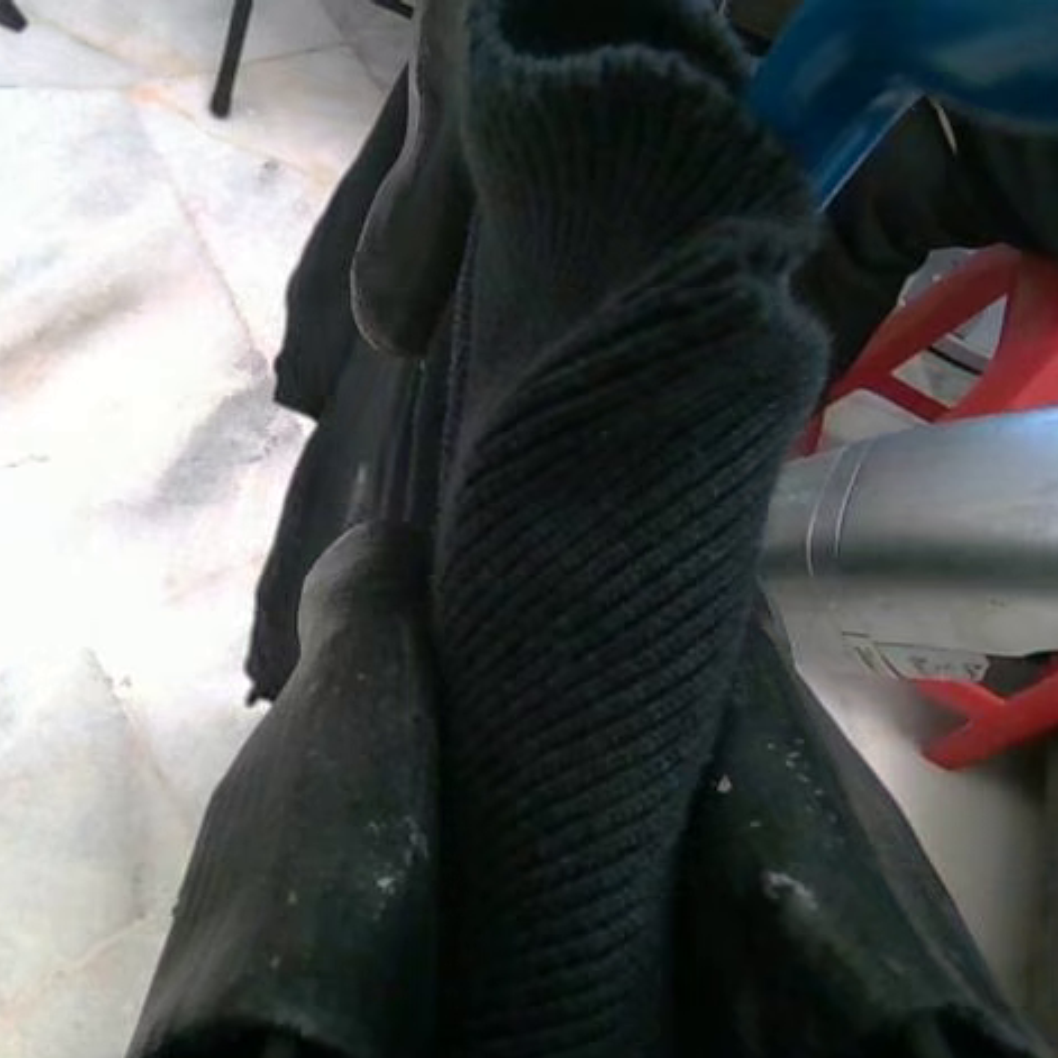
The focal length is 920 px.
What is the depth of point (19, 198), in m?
0.959
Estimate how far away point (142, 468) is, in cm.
87.3
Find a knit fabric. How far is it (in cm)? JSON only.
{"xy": [636, 349], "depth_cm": 5.5}
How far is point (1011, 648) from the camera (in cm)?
31.6
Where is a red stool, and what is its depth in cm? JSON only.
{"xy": [1056, 358], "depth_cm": 63.4}
